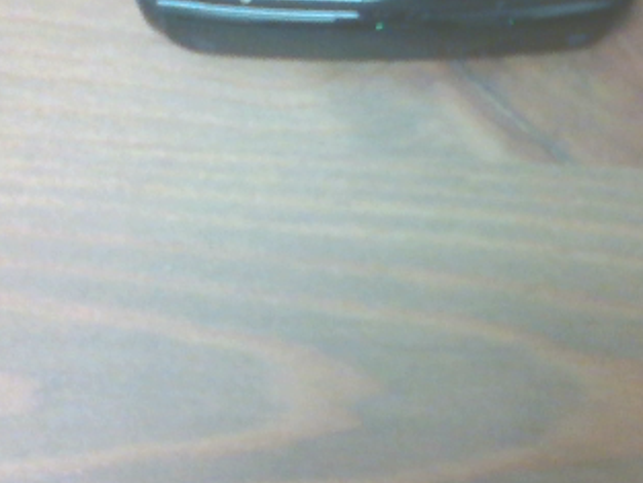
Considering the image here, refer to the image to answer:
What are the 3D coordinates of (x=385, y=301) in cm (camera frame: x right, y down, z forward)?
(0.8, 0.7, 15.2)

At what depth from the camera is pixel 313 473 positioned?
152 millimetres

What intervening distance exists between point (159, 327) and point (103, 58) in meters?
0.033

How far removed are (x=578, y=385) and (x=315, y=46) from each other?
5.2 cm

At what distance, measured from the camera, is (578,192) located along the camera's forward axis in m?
0.151

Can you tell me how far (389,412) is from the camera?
152 mm

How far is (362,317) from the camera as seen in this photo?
15.2 cm

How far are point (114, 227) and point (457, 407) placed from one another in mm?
47

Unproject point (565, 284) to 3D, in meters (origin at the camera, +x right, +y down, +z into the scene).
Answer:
(0.030, 0.005, 0.151)

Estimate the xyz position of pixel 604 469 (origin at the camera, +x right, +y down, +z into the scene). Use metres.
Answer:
(0.035, 0.028, 0.151)

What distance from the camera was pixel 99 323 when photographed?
15.4 cm

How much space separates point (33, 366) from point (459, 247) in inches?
2.10

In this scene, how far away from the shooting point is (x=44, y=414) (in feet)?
0.505

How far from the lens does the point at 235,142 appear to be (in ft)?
0.501

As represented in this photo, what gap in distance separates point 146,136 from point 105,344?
0.084ft

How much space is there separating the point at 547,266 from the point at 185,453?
0.163 ft

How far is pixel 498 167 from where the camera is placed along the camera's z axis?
0.496ft

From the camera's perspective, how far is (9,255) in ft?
0.506
